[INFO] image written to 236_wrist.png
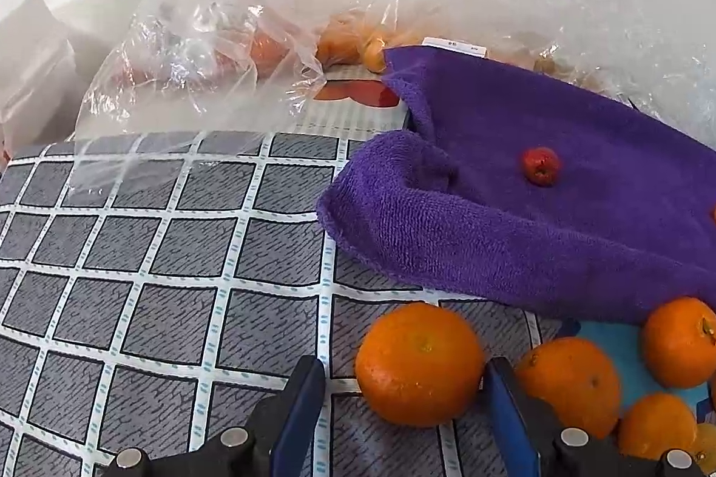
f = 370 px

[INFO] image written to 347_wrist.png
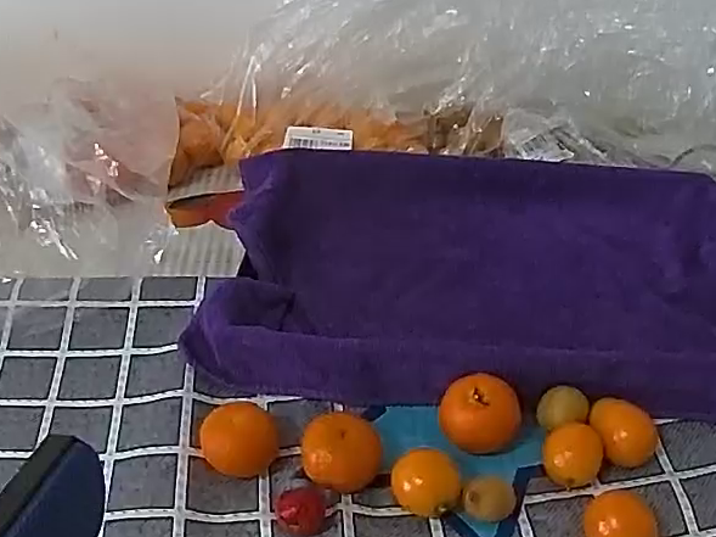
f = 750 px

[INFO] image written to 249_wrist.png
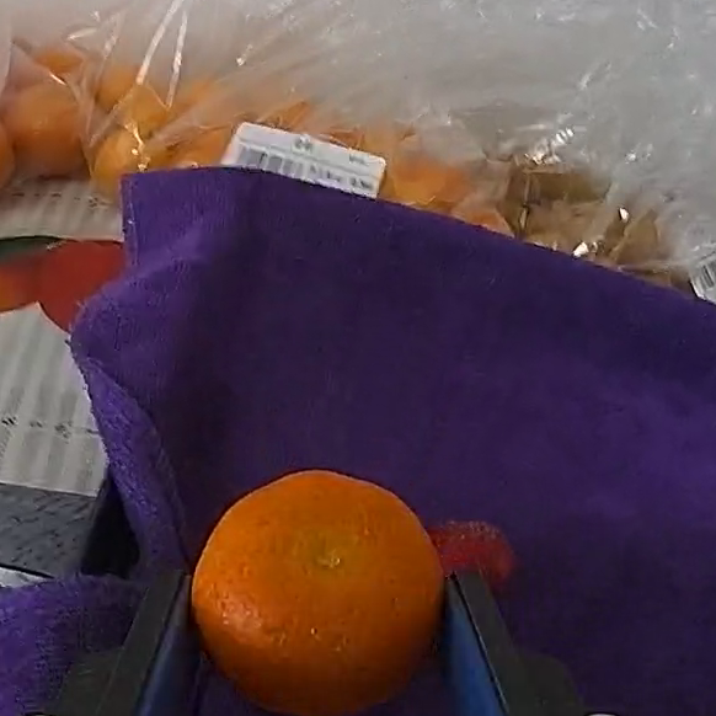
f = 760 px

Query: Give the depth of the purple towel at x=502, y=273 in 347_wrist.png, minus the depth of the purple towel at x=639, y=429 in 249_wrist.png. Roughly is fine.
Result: 0.25 m
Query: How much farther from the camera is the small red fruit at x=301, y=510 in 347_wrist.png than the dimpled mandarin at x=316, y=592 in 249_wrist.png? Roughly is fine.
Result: 0.22 m
